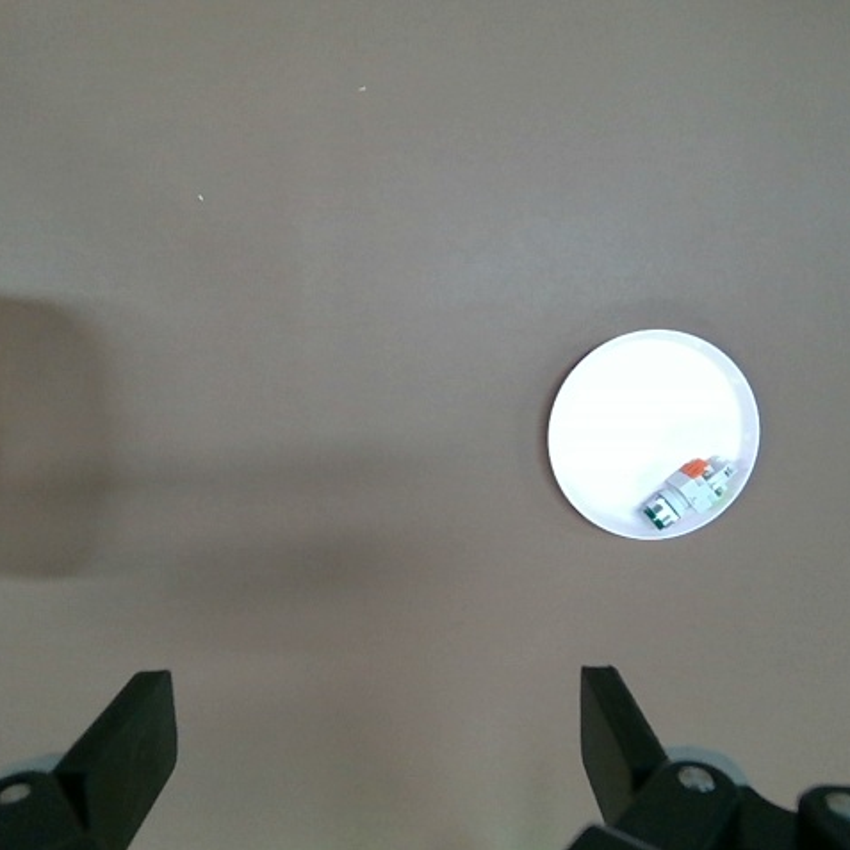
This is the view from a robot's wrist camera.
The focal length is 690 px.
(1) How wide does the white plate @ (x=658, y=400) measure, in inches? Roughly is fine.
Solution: 7 inches
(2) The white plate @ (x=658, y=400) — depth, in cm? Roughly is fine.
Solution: 61 centimeters
